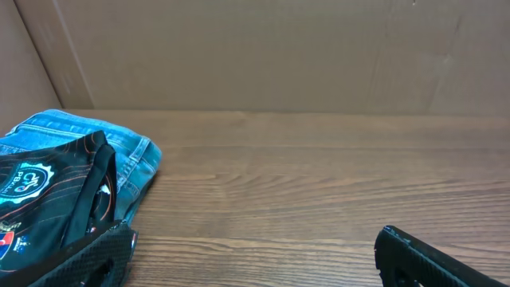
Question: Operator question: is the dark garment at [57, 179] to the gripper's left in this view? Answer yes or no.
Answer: Yes.

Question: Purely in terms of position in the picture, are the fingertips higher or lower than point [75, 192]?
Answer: Lower.

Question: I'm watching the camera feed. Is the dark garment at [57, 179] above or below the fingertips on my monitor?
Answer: Above.

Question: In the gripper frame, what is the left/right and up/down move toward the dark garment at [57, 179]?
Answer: 0.191 m left, 0.067 m down.

